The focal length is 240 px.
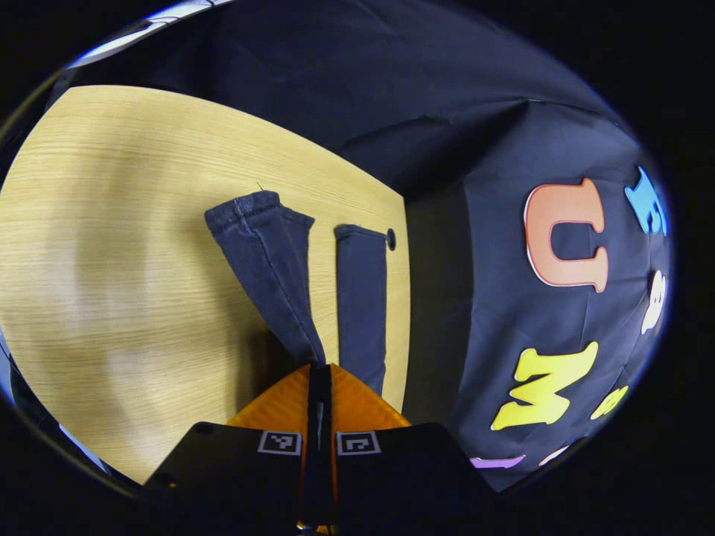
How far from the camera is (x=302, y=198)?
254 millimetres

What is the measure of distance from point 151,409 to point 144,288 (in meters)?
0.099

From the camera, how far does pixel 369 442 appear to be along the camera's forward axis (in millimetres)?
59

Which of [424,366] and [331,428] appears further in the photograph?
[424,366]

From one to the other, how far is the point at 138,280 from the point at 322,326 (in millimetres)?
212

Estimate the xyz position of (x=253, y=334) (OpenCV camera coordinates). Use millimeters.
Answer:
(-88, 66, 184)

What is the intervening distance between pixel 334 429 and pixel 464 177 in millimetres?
681

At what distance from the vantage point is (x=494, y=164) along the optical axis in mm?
522

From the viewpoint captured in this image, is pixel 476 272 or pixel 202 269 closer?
pixel 202 269

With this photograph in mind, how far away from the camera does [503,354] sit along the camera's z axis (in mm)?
536

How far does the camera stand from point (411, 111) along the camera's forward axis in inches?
20.57

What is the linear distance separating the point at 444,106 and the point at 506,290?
581 mm

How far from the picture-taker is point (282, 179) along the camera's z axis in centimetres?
22.6

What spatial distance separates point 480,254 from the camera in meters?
0.571

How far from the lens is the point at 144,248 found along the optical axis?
4.20 inches

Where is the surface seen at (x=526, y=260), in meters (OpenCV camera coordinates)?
(0.442, -0.023, 0.513)

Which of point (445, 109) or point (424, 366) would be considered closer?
point (445, 109)

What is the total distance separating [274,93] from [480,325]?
2.907 ft

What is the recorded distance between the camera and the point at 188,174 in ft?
0.438

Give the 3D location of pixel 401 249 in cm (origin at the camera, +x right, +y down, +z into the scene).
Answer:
(11.0, -5.3, 57.9)

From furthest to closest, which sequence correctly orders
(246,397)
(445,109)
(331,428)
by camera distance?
(445,109) → (246,397) → (331,428)

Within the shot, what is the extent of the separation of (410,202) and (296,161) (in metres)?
0.492

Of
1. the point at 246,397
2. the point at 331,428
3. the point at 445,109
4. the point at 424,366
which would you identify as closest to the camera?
the point at 331,428
